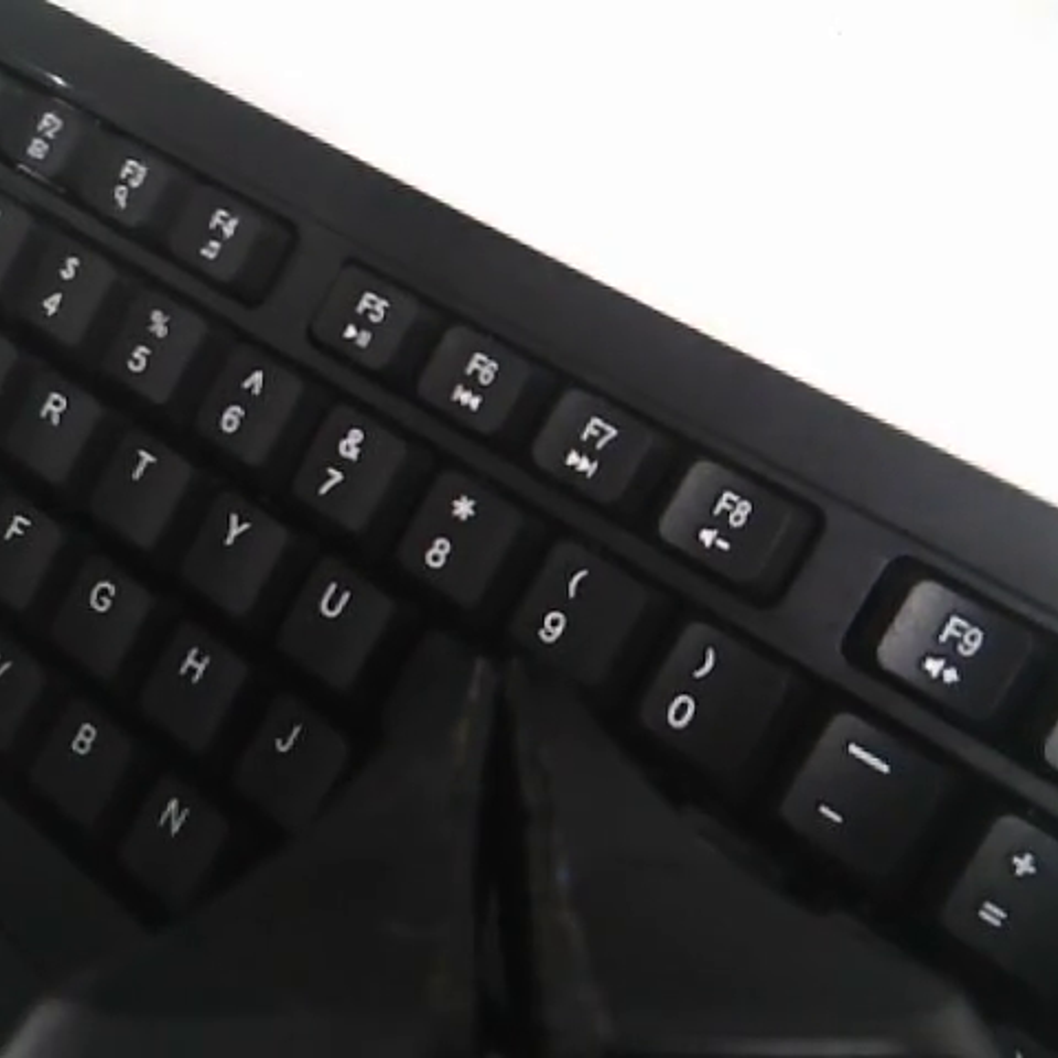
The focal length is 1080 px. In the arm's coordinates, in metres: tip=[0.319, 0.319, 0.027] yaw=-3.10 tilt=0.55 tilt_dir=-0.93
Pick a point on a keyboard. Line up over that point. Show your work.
Keyboard: pixel (179, 424)
Spot straight below the gripper: (539, 766)
Error right in the picture ~ -0.058 m
Error up in the picture ~ 0.045 m
Picture right, in the arm's axes = (cos(yaw), sin(yaw)) = (cos(-3.10), sin(-3.10)) = (-0.999, -0.042)
Picture up, in the arm's axes = (-sin(yaw), cos(yaw)) = (0.042, -0.999)
Move = error right * picture right + error up * picture up = -0.058 * (-0.999, -0.042) + 0.045 * (0.042, -0.999) = (0.060, -0.043) m
Goal = tip + move = (0.319, 0.319) + (0.060, -0.043) = (0.379, 0.276) m
Distance to move = sqrt(0.060**2 + (-0.043)**2) = 0.074 m
Lined up already (within 0.02 m)? 0.074 >= 0.02, so no
